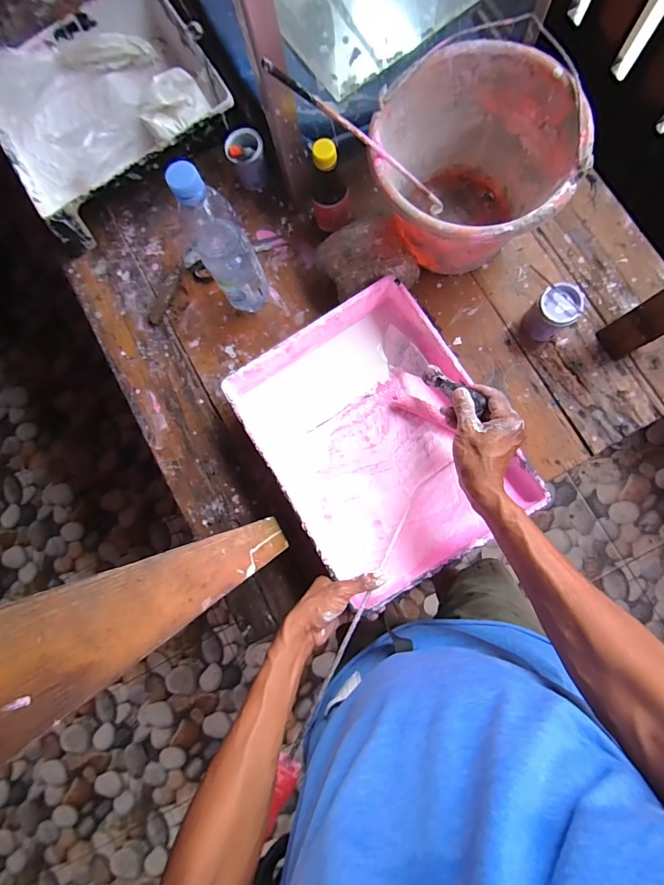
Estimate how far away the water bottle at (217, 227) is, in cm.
51.3
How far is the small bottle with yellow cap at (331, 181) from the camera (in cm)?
56.5
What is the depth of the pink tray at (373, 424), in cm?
54.2
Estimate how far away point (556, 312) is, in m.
0.525
